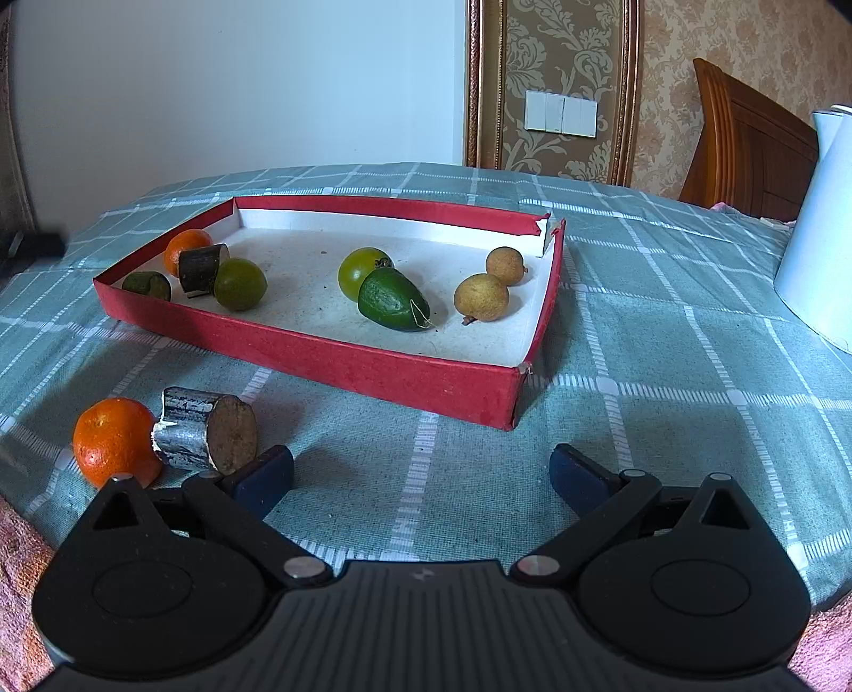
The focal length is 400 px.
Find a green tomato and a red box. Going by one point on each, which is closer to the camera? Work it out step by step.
Green tomato: pixel (359, 271), depth ≈ 22.4 cm
Red box: pixel (341, 367), depth ≈ 17.0 cm
Depths: 17.0 < 22.4
Closer to the camera: red box
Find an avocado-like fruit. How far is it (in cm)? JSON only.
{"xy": [391, 300], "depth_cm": 20.7}
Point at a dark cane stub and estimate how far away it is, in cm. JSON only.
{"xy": [201, 267], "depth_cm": 23.5}
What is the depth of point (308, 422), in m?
0.170
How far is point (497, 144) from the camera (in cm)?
72.7
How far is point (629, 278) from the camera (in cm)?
28.4
